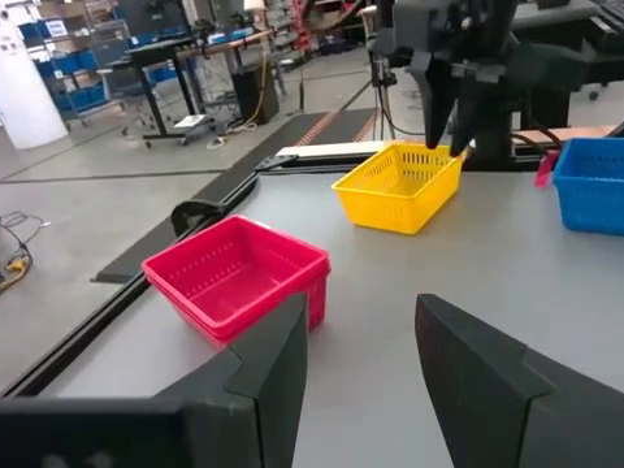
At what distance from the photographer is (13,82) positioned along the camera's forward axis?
13.486 feet

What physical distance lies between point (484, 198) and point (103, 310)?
467mm

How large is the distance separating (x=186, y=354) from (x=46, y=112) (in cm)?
497.3

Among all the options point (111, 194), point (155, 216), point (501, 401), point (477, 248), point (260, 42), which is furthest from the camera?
point (260, 42)

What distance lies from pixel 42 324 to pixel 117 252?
0.589 meters

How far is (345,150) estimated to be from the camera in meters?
0.754

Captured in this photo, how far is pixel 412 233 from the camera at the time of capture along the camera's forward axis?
48.3 cm

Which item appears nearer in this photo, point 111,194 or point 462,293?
point 462,293

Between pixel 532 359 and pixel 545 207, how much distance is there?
1.550 ft

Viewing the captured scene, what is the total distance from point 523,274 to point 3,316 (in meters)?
2.614

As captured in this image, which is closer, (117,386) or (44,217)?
(117,386)

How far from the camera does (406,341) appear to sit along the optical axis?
1.143ft

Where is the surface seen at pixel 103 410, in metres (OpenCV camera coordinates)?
(-0.017, 0.015, 0.035)

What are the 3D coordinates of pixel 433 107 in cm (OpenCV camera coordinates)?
(11.3, -11.7, 38.6)

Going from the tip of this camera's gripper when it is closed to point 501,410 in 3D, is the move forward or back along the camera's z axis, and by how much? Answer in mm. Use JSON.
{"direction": "back", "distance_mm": 45}

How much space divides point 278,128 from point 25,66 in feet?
8.438

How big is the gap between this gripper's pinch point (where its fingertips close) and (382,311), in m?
0.286

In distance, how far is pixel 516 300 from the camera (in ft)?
1.183

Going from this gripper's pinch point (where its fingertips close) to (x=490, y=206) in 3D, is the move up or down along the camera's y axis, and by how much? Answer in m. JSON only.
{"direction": "up", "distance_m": 0.054}

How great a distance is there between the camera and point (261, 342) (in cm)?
7.6

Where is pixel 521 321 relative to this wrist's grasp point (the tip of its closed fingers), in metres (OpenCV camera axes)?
(0.159, 0.052, 0.230)

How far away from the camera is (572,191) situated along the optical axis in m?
0.407

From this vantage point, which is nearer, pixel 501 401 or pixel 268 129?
pixel 501 401

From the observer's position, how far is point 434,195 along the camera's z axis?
49.1 cm

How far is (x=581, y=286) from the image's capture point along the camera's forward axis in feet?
1.175

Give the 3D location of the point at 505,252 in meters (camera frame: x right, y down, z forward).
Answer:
(0.197, 0.019, 0.422)

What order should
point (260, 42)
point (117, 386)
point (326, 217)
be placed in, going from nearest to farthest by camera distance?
point (117, 386), point (326, 217), point (260, 42)
